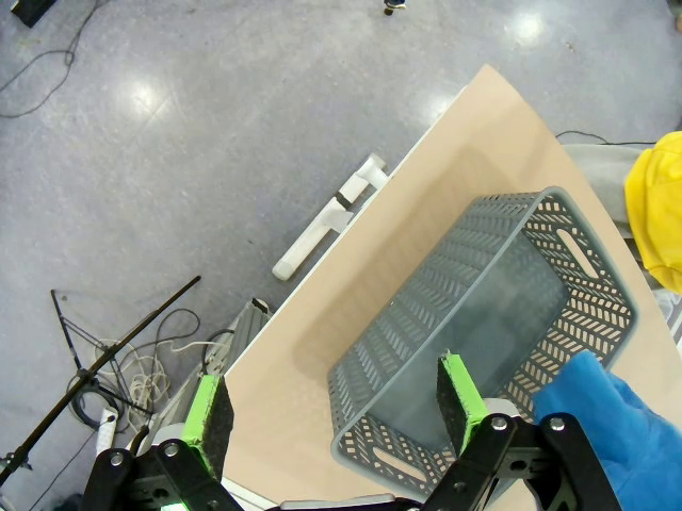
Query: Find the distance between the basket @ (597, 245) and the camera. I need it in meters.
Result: Its depth is about 0.306 meters.
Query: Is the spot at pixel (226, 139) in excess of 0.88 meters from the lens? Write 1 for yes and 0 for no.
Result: 1
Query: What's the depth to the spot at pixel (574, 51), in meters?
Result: Depth: 1.308 meters.
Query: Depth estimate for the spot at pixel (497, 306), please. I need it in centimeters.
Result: The camera is 43.3 centimeters from the spot at pixel (497, 306).
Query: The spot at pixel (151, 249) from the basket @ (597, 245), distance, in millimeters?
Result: Around 1242 millimeters.
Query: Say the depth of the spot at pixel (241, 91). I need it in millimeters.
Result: Close to 1145 millimeters.
